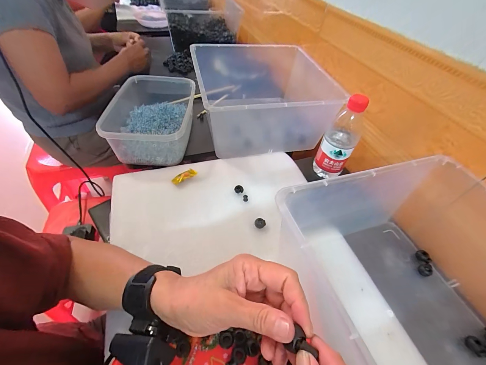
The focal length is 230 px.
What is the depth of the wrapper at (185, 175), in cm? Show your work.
Opposite edges: (171, 182), (195, 170)
Actual size ≈ 5.2 cm
Apparent size = √((195 - 171)² + (182 - 170)²) = 27 px
Distance = focal length × actual size / apparent size = 230 × 5.2 / 27 = 44.3 cm
